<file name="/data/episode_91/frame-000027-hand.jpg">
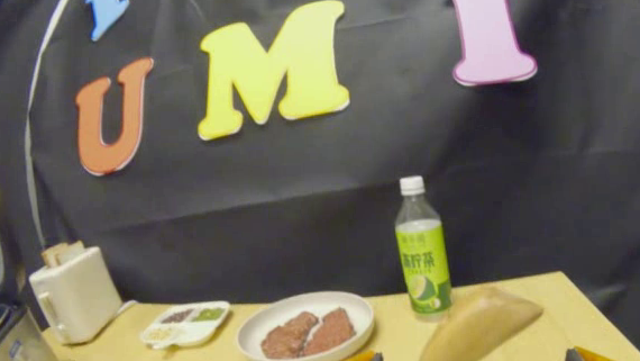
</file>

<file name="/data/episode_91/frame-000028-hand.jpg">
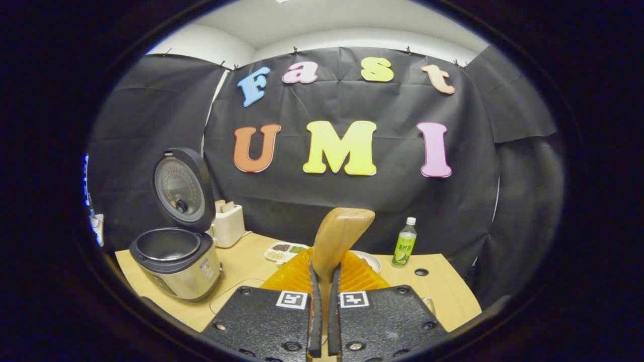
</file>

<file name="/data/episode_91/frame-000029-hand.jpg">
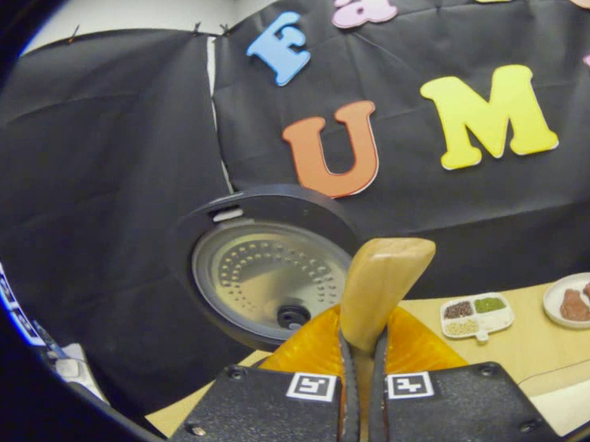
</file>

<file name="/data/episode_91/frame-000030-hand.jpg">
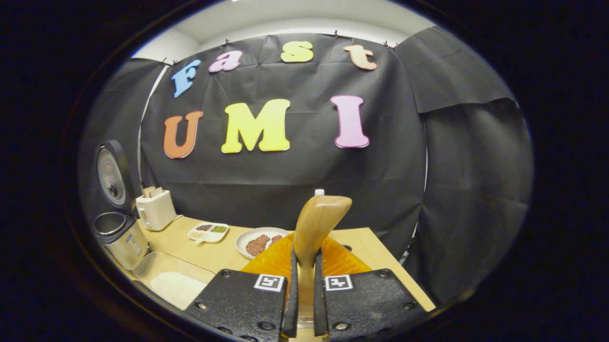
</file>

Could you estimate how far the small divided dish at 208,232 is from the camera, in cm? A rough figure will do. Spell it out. Forty-seven centimetres
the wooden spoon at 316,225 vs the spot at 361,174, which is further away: The spot at 361,174
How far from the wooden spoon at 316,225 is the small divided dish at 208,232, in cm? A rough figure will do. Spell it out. Fifty-eight centimetres
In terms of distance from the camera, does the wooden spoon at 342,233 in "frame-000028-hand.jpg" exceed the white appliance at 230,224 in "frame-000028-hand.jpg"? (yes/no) No
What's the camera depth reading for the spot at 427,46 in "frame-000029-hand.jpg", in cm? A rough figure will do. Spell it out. Fifty-one centimetres
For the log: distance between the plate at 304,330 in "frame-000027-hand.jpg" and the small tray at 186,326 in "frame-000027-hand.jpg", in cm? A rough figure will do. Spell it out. Twenty-four centimetres
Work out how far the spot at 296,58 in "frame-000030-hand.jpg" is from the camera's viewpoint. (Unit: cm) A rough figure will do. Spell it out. Sixty-three centimetres
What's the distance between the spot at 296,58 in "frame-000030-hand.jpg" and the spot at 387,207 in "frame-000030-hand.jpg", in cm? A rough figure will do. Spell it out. One hundred six centimetres
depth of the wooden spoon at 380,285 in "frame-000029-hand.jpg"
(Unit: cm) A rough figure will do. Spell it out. Nine centimetres
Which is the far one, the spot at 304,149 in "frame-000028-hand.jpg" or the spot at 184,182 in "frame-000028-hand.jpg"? The spot at 304,149 in "frame-000028-hand.jpg"
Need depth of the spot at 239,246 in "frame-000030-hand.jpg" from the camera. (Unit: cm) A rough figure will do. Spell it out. Forty centimetres
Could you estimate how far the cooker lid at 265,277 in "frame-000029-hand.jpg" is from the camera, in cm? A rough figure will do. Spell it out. Twenty-three centimetres
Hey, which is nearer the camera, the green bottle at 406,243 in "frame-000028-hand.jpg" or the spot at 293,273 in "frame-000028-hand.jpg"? The spot at 293,273 in "frame-000028-hand.jpg"
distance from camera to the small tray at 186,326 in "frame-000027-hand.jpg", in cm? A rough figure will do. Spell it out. Fifty-five centimetres
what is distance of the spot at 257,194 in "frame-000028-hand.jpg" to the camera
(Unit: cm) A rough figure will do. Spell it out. Eighty-two centimetres
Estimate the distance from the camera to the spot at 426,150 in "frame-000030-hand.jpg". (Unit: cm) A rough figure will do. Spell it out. Sixty-three centimetres
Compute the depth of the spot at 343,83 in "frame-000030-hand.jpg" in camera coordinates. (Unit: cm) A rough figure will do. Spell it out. Sixty-five centimetres
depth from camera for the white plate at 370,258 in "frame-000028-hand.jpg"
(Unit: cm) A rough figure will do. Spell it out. Fifty centimetres
